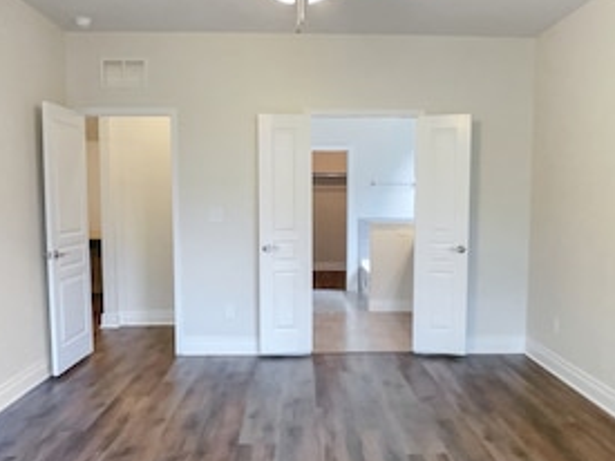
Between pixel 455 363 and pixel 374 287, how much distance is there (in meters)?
2.87

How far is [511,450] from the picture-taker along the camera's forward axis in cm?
368

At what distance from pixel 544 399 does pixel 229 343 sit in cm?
273

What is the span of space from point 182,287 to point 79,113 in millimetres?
1635

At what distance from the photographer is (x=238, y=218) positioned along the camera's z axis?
6129 mm

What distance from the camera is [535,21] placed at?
5.61m

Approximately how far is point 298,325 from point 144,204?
8.11ft

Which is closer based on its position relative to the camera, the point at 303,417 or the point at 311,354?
the point at 303,417

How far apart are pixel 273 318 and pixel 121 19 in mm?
2596

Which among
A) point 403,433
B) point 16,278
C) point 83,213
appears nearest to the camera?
point 403,433

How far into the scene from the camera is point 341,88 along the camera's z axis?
6126 mm

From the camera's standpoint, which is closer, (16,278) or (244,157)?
(16,278)

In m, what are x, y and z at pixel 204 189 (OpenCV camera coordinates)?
(-0.87, -0.32, 6.12)

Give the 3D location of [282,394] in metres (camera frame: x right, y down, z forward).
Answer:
(-0.17, 1.15, 4.85)

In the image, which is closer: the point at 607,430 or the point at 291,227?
the point at 607,430

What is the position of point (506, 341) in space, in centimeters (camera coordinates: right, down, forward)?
(174, 98, 616)

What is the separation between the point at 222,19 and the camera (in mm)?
5546

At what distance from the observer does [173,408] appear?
4.51 meters

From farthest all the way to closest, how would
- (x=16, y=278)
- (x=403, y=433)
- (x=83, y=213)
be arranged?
1. (x=83, y=213)
2. (x=16, y=278)
3. (x=403, y=433)

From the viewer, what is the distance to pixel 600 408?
14.7 ft

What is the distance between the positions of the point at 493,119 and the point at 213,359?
3.10 meters

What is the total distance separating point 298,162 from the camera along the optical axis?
19.7ft

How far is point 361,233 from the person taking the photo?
421 inches
